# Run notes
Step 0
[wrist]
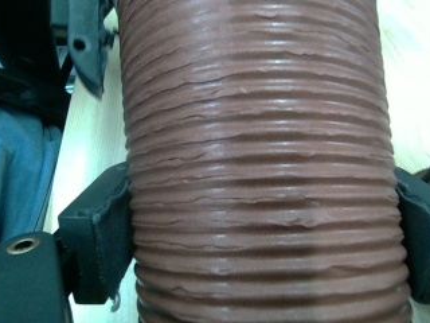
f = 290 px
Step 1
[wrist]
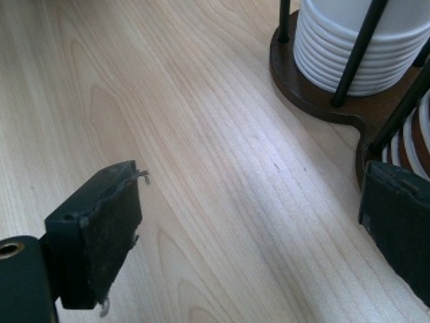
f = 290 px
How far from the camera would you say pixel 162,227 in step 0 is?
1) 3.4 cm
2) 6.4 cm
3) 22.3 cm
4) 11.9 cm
2
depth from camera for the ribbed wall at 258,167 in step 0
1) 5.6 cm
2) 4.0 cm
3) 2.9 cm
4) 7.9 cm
1
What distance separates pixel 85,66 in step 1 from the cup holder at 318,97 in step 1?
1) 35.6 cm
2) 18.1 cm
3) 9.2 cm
2
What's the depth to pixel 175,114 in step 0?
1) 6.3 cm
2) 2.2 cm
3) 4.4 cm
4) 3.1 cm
1
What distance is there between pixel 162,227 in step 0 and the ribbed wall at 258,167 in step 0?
2.5 cm.
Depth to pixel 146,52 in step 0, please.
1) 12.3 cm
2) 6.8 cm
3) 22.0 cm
2
